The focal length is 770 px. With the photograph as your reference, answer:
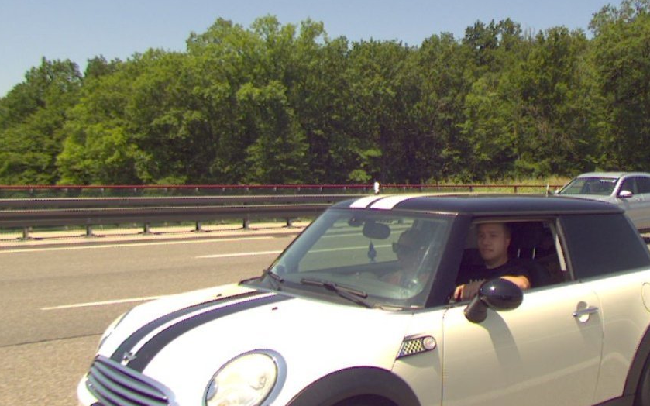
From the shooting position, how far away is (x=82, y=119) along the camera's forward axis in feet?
237

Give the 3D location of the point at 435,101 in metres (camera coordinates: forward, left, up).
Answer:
(77.70, -11.36, 9.94)

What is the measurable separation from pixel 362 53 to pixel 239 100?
38.7 ft

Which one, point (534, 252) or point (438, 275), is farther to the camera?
point (438, 275)

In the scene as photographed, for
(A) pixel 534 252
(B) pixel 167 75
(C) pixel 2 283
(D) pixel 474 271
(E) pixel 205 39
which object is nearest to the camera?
(A) pixel 534 252

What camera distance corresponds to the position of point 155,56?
72647 mm

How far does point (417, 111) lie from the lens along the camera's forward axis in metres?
71.4

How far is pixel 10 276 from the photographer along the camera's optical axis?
11858mm

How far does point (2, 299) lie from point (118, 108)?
68852mm

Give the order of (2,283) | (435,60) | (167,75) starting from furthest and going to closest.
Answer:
(435,60), (167,75), (2,283)

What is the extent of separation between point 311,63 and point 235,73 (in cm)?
663

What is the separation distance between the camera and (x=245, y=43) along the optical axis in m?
63.9

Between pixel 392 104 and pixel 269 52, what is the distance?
17.3 metres

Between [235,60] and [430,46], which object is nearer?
[235,60]

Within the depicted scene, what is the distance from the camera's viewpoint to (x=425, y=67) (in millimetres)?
79134

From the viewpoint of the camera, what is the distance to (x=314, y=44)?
72112 mm

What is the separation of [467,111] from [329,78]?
16.4m

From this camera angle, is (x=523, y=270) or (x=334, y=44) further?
(x=334, y=44)

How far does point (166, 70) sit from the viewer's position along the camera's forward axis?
6509 cm

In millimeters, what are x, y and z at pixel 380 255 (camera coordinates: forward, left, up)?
(4596, -341, -299)

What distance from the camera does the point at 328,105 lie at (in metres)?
76.8

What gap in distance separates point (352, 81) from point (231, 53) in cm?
1128

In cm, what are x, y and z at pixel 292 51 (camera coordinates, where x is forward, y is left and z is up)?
(7148, 294, 1362)
